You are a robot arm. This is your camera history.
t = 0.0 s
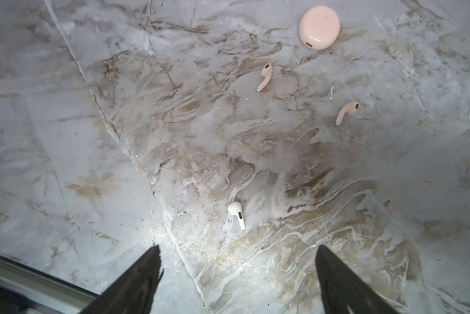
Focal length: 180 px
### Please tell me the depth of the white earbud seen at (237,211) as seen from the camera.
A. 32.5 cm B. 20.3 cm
B

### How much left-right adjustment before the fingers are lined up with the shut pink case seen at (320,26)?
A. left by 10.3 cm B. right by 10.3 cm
B

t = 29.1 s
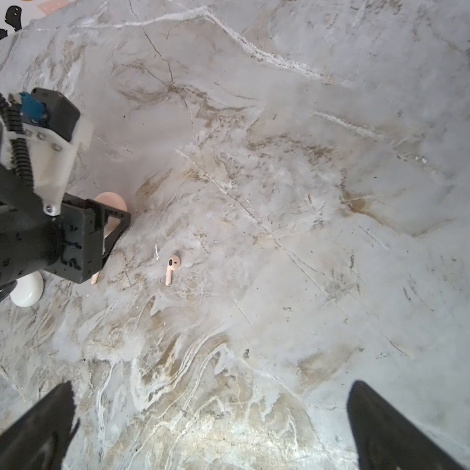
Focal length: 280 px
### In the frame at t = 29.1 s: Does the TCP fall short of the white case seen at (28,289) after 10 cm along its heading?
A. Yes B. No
A

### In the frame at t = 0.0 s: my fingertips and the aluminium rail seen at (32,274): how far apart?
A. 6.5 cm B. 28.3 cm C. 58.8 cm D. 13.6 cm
B

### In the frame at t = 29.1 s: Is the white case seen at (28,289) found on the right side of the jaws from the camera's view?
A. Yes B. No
B

